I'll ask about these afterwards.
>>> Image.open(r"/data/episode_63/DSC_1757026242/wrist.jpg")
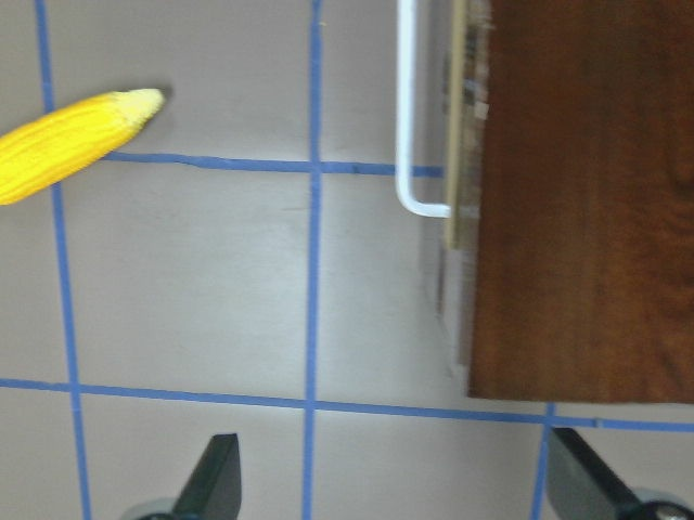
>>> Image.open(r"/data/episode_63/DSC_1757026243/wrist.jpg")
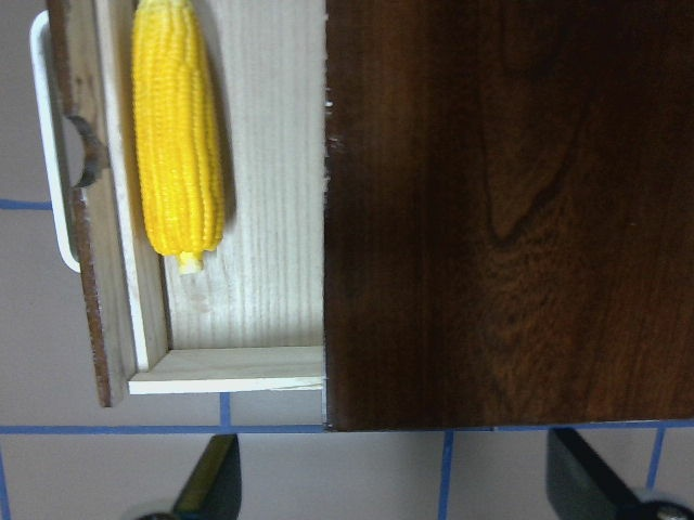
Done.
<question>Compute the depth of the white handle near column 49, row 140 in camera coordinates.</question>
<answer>Approx. 45.7 cm.</answer>
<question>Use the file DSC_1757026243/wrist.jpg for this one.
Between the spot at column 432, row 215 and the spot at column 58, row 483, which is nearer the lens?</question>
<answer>The spot at column 432, row 215.</answer>
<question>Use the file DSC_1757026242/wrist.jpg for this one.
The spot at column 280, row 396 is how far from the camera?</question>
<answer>Approx. 52.5 cm.</answer>
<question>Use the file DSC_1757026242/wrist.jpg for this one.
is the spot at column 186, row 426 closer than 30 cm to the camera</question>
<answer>No.</answer>
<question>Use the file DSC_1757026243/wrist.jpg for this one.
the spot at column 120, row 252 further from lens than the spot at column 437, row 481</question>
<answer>No.</answer>
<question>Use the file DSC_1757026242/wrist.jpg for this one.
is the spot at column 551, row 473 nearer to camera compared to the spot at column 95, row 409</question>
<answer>Yes.</answer>
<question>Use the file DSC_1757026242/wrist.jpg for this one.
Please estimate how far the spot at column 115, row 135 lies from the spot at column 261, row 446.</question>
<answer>Approx. 34.1 cm.</answer>
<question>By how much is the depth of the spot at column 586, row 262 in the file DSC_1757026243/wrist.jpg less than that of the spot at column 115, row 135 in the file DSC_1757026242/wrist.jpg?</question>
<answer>14.6 cm.</answer>
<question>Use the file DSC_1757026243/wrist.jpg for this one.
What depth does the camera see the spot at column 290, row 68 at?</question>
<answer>Approx. 34.6 cm.</answer>
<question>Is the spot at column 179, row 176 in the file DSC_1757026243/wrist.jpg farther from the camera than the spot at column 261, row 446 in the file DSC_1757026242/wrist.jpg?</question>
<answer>No.</answer>
